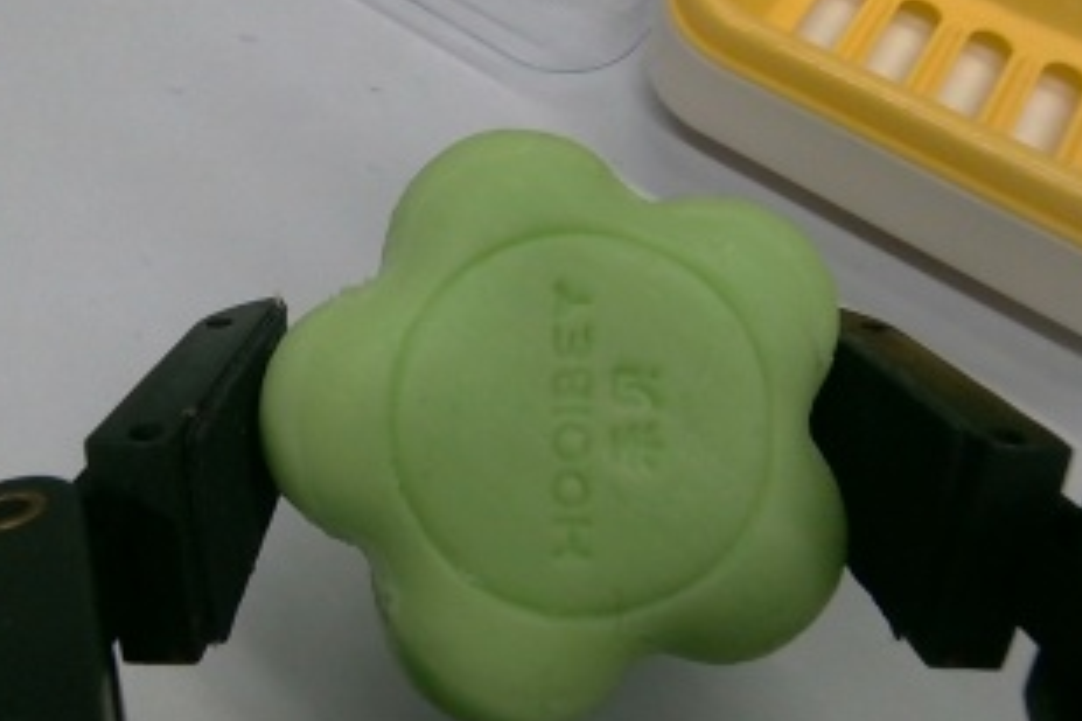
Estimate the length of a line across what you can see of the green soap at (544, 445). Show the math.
Actual size ≈ 5.6 cm
Endpoints: (373, 565), (816, 256)
Size in pixels = √((816 - 373)² + (565 - 256)²) = 540 px
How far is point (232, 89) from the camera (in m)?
0.182
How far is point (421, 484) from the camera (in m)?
0.071
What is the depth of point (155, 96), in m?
0.181
